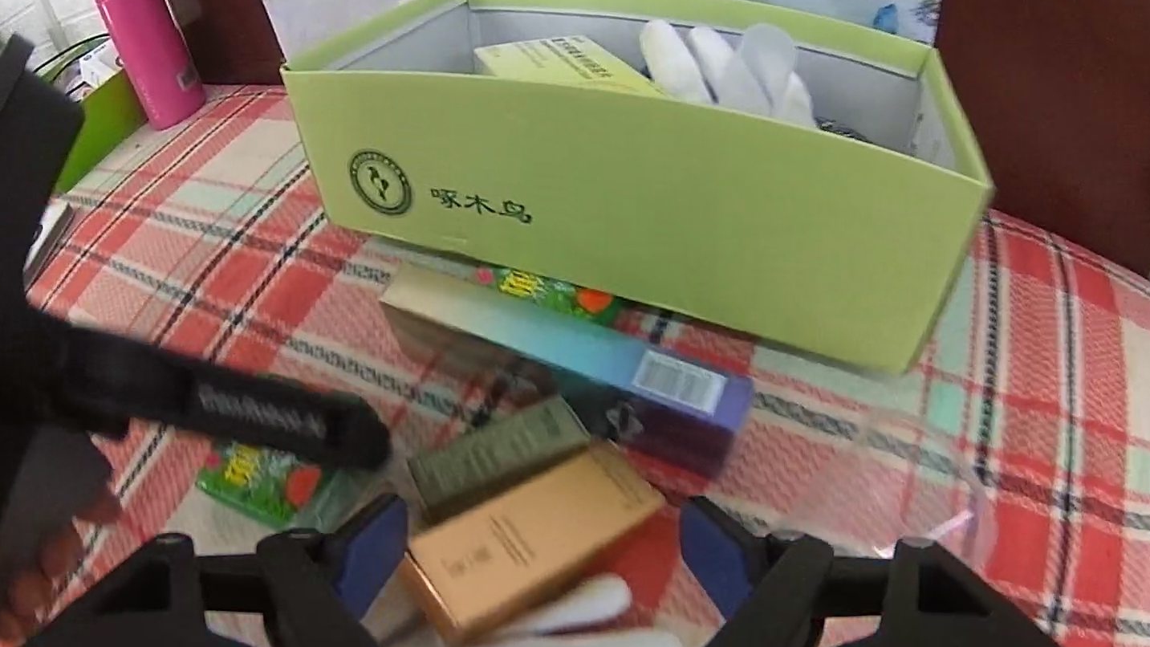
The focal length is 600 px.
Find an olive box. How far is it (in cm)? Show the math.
Pixel: (499, 453)
Opposite edges: (417, 493), (578, 417)
Span in the image = sqrt((578 - 417)**2 + (493 - 417)**2) = 178 px
True span ~ 6.1 cm
Depth = focal length * true span / span in the image = 600 * 6.1 / 178 = 20.6 cm
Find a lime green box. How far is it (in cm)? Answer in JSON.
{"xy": [660, 225], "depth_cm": 20.3}
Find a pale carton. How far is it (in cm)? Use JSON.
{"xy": [556, 67], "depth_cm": 26.8}
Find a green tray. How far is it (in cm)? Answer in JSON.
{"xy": [98, 120], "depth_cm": 43.6}
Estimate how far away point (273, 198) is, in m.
0.345
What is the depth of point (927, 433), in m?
0.207
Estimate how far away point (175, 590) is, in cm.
6.6
